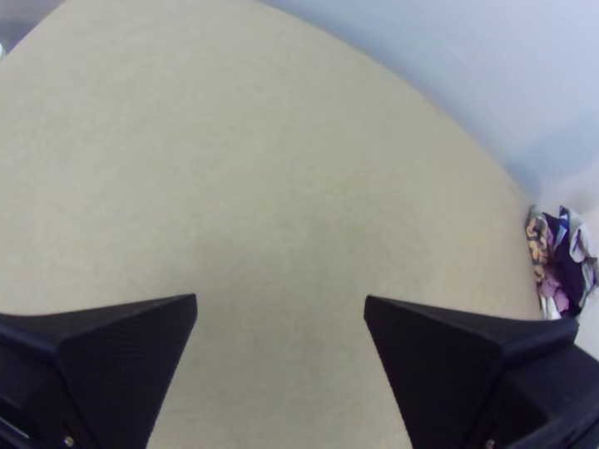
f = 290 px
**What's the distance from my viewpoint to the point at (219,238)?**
~21.1 cm

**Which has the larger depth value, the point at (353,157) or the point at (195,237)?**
The point at (353,157)

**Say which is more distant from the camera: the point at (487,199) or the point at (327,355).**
The point at (487,199)

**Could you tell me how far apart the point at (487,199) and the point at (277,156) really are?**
~41.7 cm

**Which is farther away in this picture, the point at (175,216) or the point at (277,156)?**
The point at (277,156)

